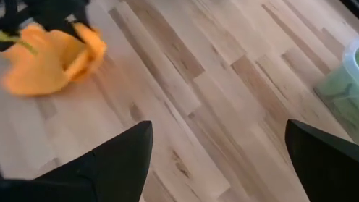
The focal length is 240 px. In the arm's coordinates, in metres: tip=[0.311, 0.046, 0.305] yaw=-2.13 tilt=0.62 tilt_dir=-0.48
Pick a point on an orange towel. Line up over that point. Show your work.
Orange towel: at (48, 64)
Spot straight below the gripper: (215, 147)
Offset right in the image ≈ -0.302 m
Offset up in the image ≈ 0.144 m
Image right, in the arm's axes = (cos(yaw), sin(yaw)) = (cos(-2.13), sin(-2.13)) = (-0.531, -0.848)
Image up, in the arm's axes = (-sin(yaw), cos(yaw)) = (0.848, -0.531)
Move = offset right × image right + offset up × image up = -0.302 × (-0.531, -0.848) + 0.144 × (0.848, -0.531) = (0.282, 0.180) m
Target = tip + move = (0.311, 0.046) + (0.282, 0.180) = (0.593, 0.226) m
Length of the move = √(0.282² + 0.180²) = 0.335 m
Lined up before moving (within 0.02 m)? 0.335 ≥ 0.02, so no
